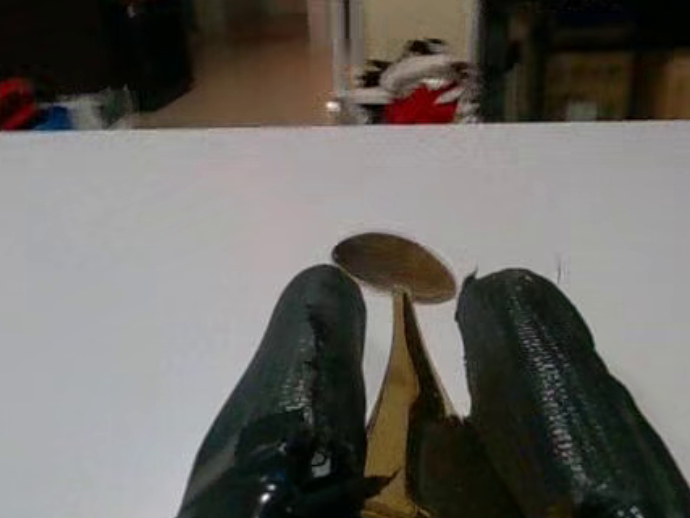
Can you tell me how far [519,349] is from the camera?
0.076m

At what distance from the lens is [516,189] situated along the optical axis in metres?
0.415

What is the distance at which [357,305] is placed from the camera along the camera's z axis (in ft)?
0.318

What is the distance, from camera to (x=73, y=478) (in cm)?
24.0

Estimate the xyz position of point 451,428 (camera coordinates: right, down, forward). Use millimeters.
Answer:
(14, 23, 88)

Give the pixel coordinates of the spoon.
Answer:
(395,265)

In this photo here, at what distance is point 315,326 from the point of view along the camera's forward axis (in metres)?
0.082

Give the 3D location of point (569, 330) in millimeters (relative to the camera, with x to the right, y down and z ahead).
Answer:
(27, 8, 78)

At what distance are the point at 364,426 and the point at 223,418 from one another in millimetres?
16

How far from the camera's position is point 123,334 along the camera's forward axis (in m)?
0.318

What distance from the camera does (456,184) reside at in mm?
428

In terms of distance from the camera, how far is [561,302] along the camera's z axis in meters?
0.084
